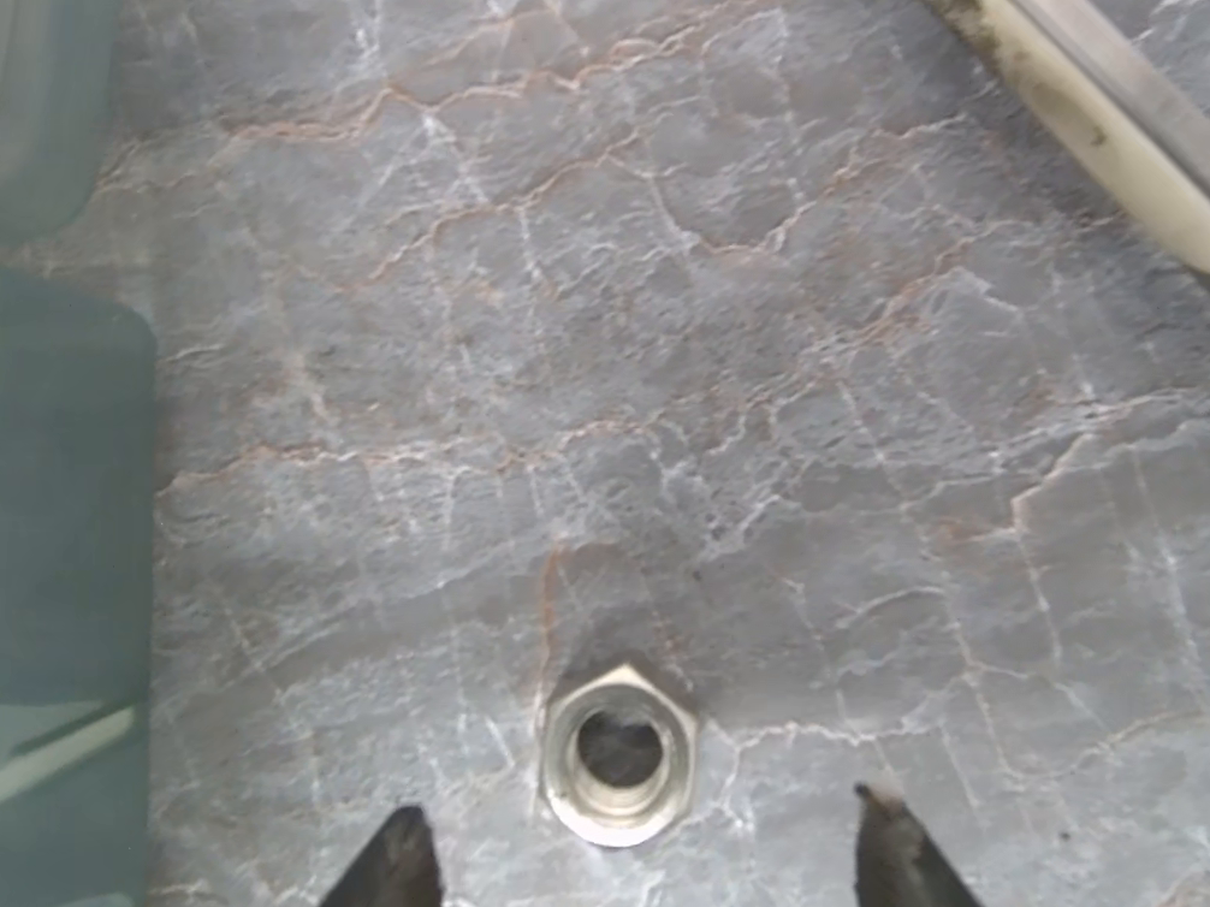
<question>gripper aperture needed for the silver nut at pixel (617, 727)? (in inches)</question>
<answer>1.0 in</answer>
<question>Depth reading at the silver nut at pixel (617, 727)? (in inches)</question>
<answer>5.3 in</answer>
